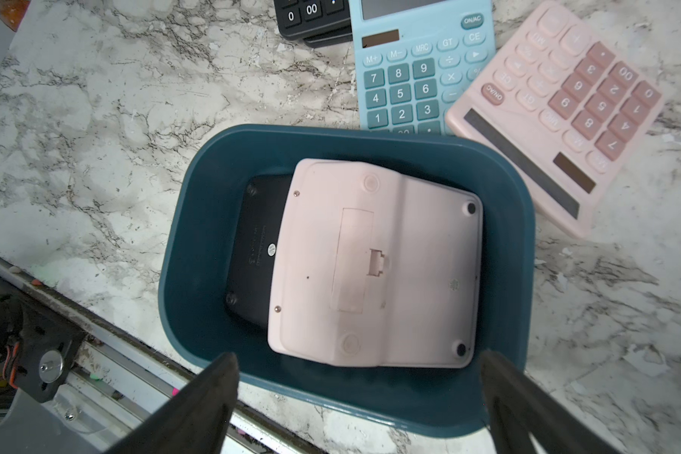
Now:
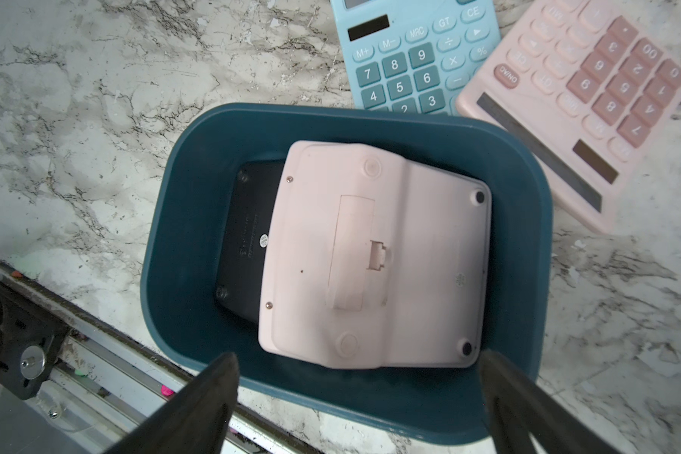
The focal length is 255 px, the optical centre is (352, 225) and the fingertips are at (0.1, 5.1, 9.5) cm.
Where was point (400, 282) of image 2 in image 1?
[398, 287]
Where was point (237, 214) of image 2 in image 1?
[246, 225]
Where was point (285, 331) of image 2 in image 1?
[293, 332]
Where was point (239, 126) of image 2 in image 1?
[250, 144]
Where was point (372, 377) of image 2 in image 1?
[373, 377]
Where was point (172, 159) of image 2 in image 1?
[189, 174]
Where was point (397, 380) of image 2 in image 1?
[397, 380]
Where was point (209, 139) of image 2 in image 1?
[222, 156]
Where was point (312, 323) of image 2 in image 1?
[318, 325]
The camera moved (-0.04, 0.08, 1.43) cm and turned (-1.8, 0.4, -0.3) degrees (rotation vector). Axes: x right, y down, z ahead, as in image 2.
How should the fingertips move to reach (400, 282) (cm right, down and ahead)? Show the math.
Same point in image 1: (398, 287)
Lens distortion: small
Corrected for the turn = (398, 287) rotated by (1.8, -0.4, 0.3) degrees = (396, 279)
Shift in x = 396 - 400 = -4 px, too small to triangulate
Estimated depth ~ 14.5 cm
Right of the camera ~ 2.7 cm
Down from the camera ~ 3.0 cm
From the fingertips = (right, down, depth) - fingertips = (2.7, 3.0, 14.5) - (0.1, 5.1, 9.5) = (2.6, -2.1, 5.0) cm
Would closing now pinch that exact spot? no
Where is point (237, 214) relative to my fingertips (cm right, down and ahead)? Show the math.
Same point in image 1: (246, 225)
Lens distortion: small
Corrected for the turn = (246, 225) rotated by (1.8, -0.4, 0.3) degrees = (244, 216)
Shift in x = 244 - 237 = 7 px, too small to triangulate
Estimated depth ~ 21.5 cm
Right of the camera = (x - centre x) * depth / focal length = (237 - 352) * 21.5 / 255 = -9.7 cm
Down from the camera = (y - centre y) * depth / focal length = (214 - 225) * 21.5 / 255 = -0.9 cm
From the fingertips = (right, down, depth) - fingertips = (-9.7, -0.9, 21.5) - (0.1, 5.1, 9.5) = (-9.8, -6.0, 12.0) cm
Would closing now pinch that exact spot? no
